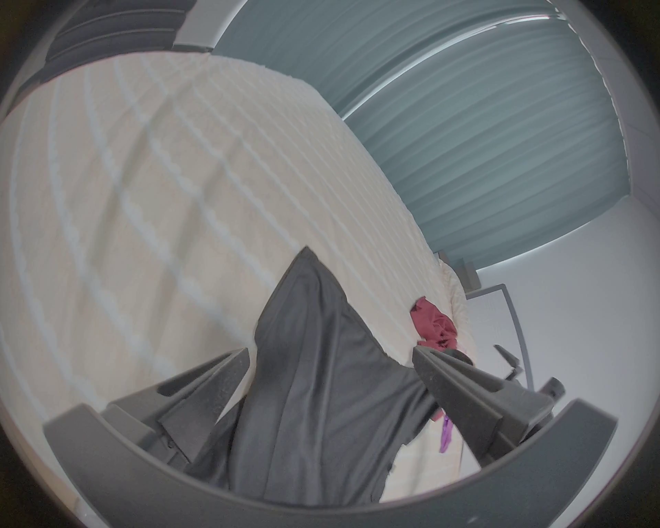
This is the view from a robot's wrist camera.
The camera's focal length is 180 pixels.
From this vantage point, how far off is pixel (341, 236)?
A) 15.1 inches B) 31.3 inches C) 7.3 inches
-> A) 15.1 inches
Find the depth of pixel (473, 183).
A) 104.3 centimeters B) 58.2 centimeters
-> A) 104.3 centimeters
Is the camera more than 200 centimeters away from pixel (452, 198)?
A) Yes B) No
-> B) No
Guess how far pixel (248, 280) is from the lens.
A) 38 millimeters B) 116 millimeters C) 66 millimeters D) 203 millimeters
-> D) 203 millimeters
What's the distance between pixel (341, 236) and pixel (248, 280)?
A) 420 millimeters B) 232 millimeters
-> B) 232 millimeters
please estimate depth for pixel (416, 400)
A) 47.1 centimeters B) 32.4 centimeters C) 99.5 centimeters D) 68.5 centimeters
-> B) 32.4 centimeters
